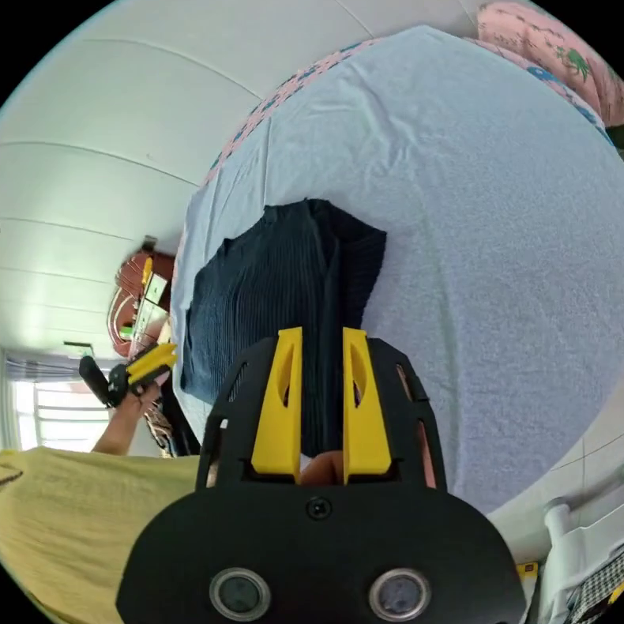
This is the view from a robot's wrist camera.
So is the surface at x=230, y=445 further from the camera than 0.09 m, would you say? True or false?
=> False.
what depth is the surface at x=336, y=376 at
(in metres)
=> Approximately 0.245 m.
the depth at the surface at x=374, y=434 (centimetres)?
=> Approximately 6.2 cm.
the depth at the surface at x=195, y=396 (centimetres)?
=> Approximately 56.3 cm.
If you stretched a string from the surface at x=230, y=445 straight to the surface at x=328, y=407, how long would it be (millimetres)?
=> Approximately 200 mm.
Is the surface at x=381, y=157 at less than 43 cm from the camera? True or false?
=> True.
